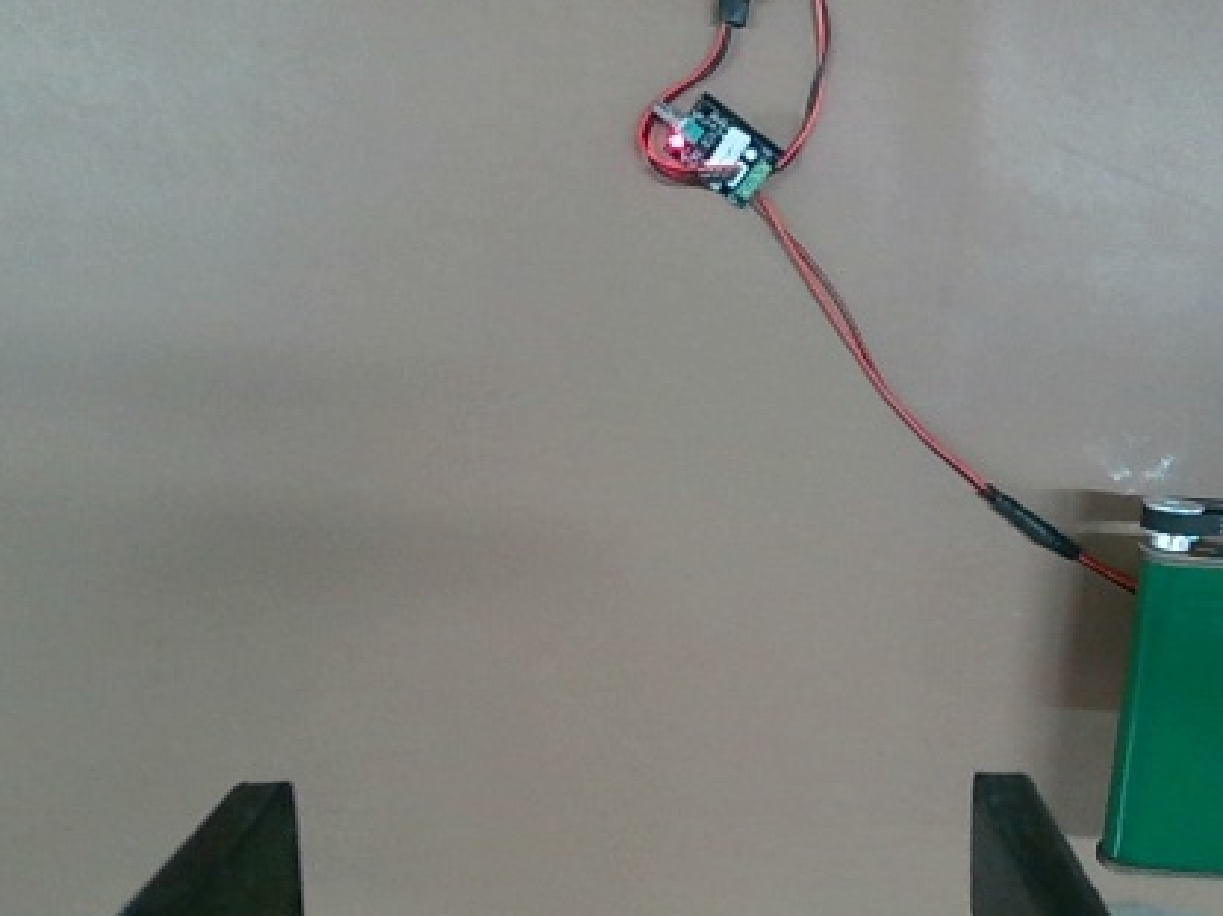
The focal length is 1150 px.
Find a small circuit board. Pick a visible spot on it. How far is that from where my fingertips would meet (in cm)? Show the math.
Where the fingertips would meet: pixel (642, 803), depth: about 16.4 cm
Small circuit board: pixel (726, 151), depth: about 55.5 cm
Ahead = object depth - fingertip depth = 55.5 - 16.4 = 39.1 cm
Right of the fingertips: about 1.6 cm
Down from the fingertips: about -16.9 cm
Total distance = sqrt(ahead^2 + right^2 + down^2) = sqrt(39.1^2 + 1.6^2 + (-16.9)^2) = 42.6 cm
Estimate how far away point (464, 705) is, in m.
0.597
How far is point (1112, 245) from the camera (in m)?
0.575
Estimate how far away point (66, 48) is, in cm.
55.3
